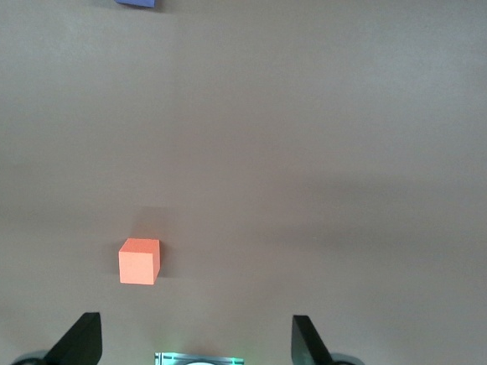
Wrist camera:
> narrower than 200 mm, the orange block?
yep
